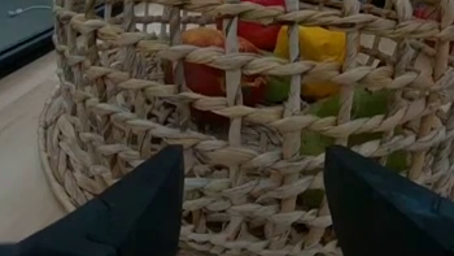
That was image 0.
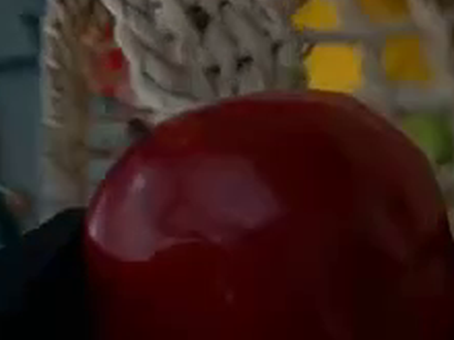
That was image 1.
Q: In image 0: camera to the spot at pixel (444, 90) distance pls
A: ~208 millimeters
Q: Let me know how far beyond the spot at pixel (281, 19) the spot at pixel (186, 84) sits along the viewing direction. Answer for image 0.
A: ~35 millimeters
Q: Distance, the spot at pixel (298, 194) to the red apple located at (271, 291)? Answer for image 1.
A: ~12 millimeters
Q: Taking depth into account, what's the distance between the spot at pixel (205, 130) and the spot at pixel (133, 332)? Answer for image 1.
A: ~28 millimeters
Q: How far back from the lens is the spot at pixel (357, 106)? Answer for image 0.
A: ~206 millimeters
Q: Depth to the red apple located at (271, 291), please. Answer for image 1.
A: ~82 millimeters
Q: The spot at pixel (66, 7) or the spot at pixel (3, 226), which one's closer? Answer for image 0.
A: The spot at pixel (66, 7)
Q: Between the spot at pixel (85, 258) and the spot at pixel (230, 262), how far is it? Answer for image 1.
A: ~23 millimeters
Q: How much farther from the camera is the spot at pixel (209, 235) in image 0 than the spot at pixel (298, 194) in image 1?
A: 151 millimeters
